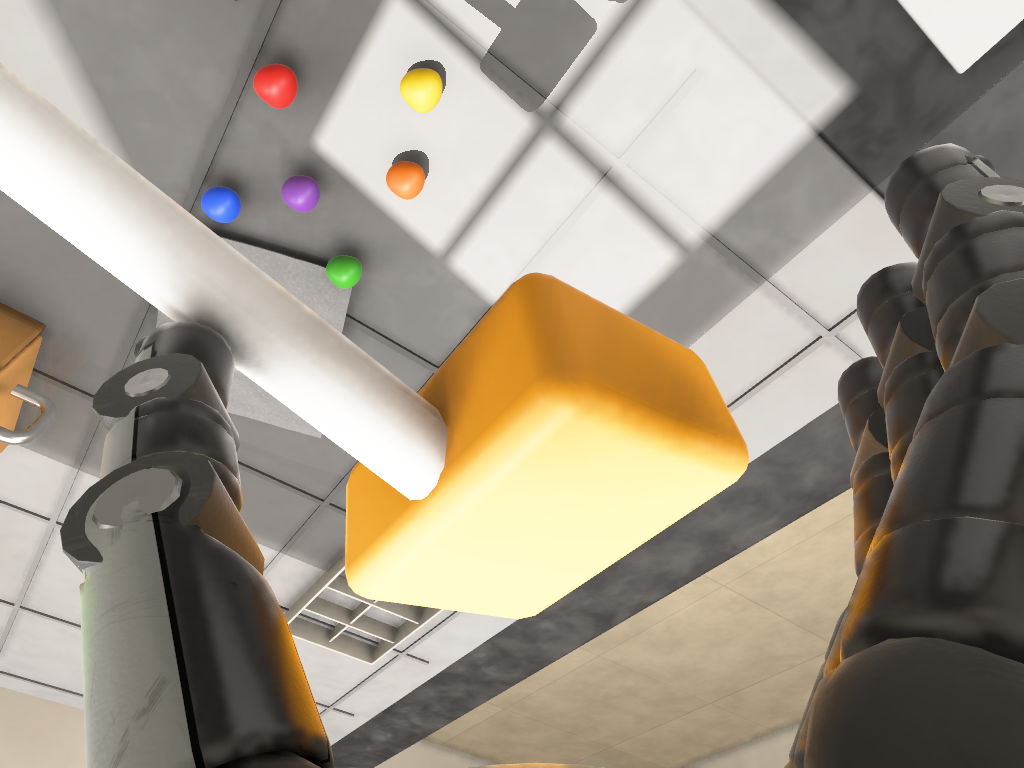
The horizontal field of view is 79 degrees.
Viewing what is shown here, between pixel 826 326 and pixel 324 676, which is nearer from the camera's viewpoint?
pixel 826 326

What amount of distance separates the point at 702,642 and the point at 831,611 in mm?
446

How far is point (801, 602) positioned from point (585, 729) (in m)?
1.23

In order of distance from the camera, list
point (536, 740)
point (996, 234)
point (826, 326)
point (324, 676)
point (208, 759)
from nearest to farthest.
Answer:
point (208, 759)
point (996, 234)
point (826, 326)
point (324, 676)
point (536, 740)

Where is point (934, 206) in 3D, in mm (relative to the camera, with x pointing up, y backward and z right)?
(28, -98, 67)

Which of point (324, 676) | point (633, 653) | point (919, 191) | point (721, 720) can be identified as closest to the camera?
point (919, 191)

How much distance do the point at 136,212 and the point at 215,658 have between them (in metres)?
0.11

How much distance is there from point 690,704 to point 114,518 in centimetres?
289.0

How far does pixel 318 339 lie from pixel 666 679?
2634mm

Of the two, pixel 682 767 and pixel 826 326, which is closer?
pixel 826 326

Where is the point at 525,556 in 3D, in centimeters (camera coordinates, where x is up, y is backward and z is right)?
(-4.7, -17.0, 0.4)

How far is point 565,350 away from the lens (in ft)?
0.43

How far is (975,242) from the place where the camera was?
83 mm

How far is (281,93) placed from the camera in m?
0.36

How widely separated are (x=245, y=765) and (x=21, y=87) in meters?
0.15

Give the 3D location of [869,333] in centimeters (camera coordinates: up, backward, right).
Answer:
(1.0, -12.1, 7.0)

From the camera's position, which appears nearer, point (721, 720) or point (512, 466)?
point (512, 466)

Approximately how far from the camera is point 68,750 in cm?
210.3

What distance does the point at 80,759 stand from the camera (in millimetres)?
2107

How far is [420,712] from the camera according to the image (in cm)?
97.6

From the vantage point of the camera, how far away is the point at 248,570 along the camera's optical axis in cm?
8.4

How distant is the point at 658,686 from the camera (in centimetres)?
246.1

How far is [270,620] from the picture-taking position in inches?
3.10
